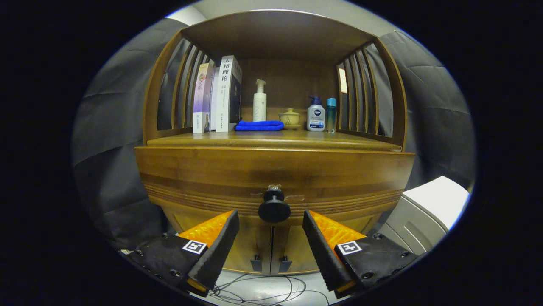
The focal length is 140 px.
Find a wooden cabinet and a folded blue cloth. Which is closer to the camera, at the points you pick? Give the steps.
Wooden cabinet: at (170, 204), depth ≈ 19.6 cm
Folded blue cloth: at (260, 126), depth ≈ 38.1 cm
Comparison: 19.6 < 38.1
Answer: wooden cabinet
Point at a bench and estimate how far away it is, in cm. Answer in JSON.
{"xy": [272, 139], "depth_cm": 19.7}
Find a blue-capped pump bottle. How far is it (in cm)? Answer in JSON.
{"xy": [315, 114], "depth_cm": 43.7}
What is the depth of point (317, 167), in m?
0.176
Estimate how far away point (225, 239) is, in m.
0.089
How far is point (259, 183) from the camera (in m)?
0.180
